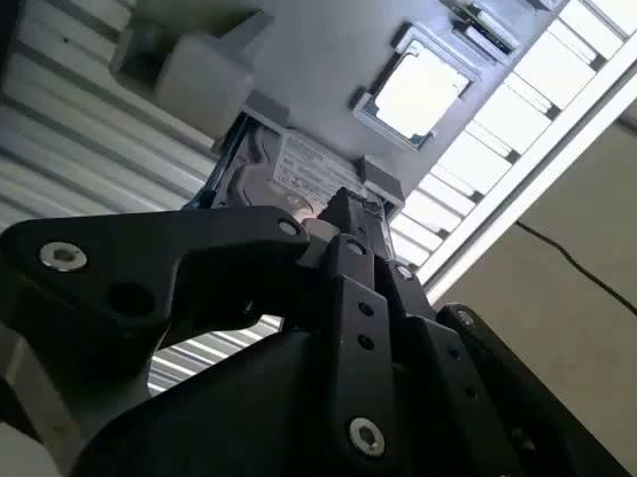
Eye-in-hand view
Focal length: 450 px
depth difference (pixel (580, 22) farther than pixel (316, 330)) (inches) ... 7.4
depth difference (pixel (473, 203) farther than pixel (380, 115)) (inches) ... 2.2
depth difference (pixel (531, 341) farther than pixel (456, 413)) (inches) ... 56.5
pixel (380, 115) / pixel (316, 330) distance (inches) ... 9.0
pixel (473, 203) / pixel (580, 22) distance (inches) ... 5.5
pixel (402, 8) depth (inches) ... 10.6
